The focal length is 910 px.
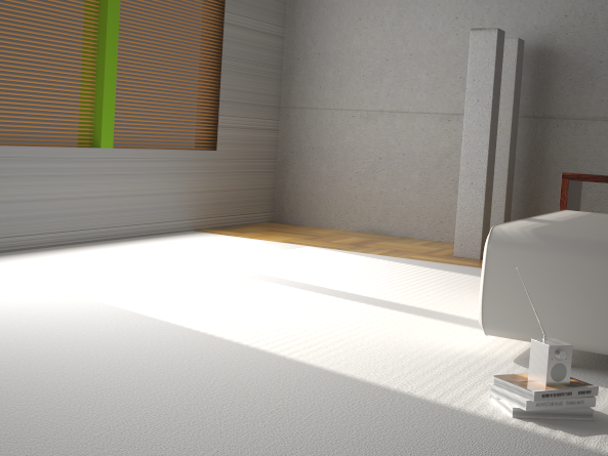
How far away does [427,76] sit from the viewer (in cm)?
787

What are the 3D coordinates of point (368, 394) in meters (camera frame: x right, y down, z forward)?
(0.21, 0.55, 3.04)

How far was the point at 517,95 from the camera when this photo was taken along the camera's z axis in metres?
7.29

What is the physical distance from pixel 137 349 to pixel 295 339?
2.28 feet

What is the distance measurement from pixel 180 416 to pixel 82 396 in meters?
0.34

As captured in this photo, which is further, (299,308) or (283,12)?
(283,12)

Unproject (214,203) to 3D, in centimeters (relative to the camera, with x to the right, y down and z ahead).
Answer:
(-76, -21, 766)

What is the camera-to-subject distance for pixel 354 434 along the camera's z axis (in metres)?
2.61

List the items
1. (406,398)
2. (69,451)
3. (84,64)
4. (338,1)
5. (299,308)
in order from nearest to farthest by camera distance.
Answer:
(69,451), (406,398), (299,308), (84,64), (338,1)

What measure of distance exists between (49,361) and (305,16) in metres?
5.84

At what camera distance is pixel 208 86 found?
25.6 ft

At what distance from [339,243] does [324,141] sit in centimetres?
143

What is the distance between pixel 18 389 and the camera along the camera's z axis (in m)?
2.76

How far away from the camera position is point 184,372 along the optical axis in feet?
10.2

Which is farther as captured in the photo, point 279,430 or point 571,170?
point 571,170

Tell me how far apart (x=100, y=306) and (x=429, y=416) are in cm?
182

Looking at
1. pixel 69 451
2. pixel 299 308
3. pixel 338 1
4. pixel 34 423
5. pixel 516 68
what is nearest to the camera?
pixel 69 451

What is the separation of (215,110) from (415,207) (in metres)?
1.95

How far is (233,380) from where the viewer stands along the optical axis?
3061 mm

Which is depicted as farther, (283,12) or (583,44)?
(283,12)

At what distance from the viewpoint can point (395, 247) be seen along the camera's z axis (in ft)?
23.7

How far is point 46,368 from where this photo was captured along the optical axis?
3.02m

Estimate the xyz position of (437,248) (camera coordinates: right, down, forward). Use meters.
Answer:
(1.05, 0.16, 7.35)
